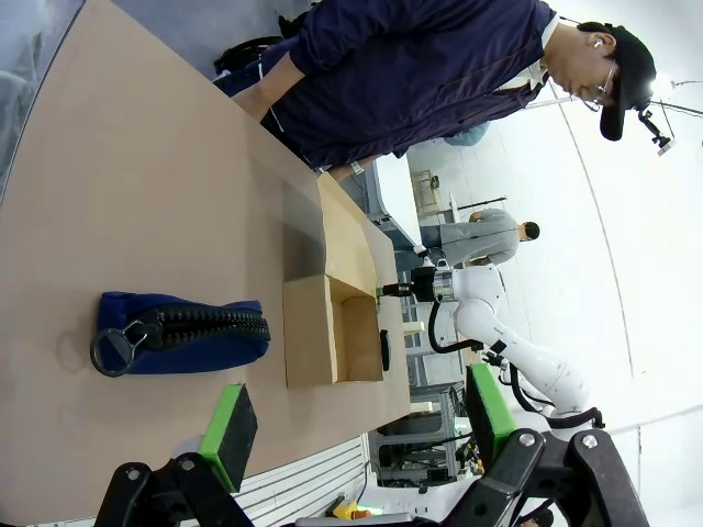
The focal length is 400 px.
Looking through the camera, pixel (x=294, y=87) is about 30.3 inches away.
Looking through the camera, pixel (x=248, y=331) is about 16.5 inches away.
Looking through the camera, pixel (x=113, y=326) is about 13.1 inches away.
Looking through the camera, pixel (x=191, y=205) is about 19.7 inches away.
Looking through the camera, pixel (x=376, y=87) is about 28.5 inches away.
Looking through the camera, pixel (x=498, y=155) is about 183.1 inches away.
